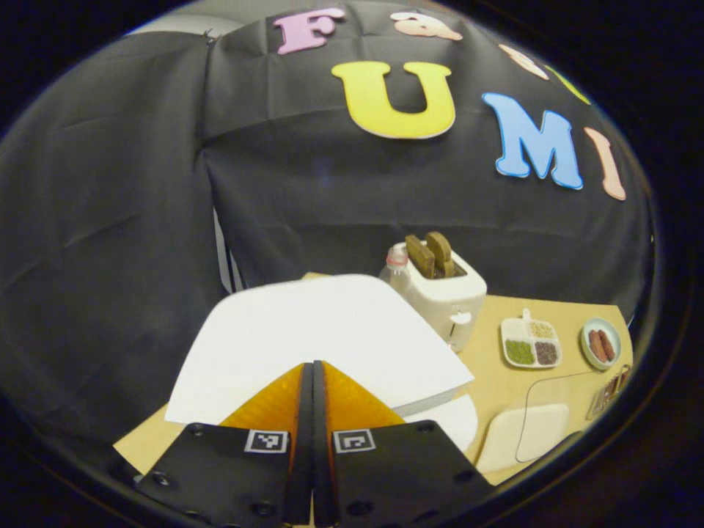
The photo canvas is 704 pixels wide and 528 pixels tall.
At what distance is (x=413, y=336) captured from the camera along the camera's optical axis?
214mm

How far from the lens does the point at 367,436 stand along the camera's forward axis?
63mm

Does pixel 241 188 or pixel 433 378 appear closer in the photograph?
pixel 433 378

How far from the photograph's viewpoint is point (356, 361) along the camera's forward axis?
0.18 m

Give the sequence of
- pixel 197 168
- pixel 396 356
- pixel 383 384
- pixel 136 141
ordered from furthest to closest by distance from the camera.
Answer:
pixel 197 168
pixel 136 141
pixel 396 356
pixel 383 384

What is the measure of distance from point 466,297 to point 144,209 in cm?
82.7

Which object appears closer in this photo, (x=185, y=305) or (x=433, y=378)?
(x=433, y=378)

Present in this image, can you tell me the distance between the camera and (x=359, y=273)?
777 mm

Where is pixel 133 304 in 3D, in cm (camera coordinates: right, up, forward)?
(-62.5, -13.8, 44.9)

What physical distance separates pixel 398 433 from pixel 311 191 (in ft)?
2.29

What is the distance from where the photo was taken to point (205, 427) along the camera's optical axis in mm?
54

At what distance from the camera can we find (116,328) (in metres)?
0.39

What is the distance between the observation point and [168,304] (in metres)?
0.57

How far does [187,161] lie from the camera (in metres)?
0.57

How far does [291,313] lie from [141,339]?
0.64m

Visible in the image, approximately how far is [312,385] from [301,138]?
700 millimetres

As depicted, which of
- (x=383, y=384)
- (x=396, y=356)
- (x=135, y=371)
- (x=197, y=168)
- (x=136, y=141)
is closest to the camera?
(x=383, y=384)

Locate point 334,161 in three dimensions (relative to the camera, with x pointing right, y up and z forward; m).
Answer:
(-0.039, 0.332, 0.611)

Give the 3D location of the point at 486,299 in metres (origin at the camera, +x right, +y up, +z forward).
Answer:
(0.395, -0.112, 0.592)

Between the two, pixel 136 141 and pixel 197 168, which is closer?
pixel 136 141

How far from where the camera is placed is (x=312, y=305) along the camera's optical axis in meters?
0.27

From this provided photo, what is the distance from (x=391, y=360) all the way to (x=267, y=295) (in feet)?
0.62

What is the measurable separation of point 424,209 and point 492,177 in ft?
0.78
